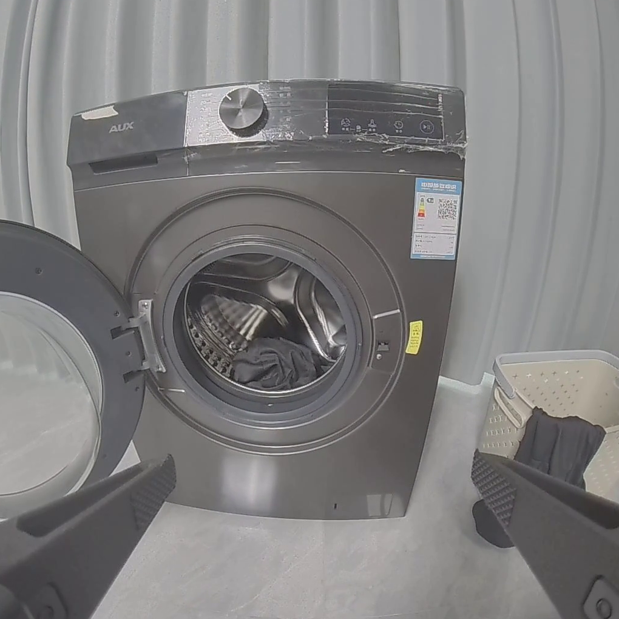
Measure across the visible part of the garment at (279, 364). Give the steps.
Actual span ≈ 17.4 cm
Opposite edges: (232, 362), (315, 366)
Span in the image = √((315 − 232)² + (366 − 362)²) = 83 px
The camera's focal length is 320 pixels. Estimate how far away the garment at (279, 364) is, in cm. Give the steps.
Depth = focal length × actual span ÷ span in the image = 320 × 17.4 ÷ 83 = 67.1 cm
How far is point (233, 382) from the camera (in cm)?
60.8
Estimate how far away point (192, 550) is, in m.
0.546
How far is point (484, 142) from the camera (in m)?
0.875
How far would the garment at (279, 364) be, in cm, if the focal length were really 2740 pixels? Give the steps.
Depth = focal length × actual span ÷ span in the image = 2740 × 17.4 ÷ 83 = 574.4 cm
